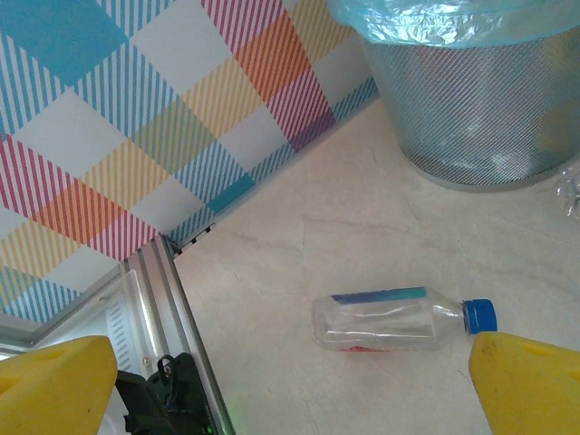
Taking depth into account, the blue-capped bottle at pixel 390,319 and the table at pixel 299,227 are 18.5cm apart.
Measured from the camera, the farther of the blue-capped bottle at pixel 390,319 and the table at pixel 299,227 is the table.
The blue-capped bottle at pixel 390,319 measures 5.5cm across.
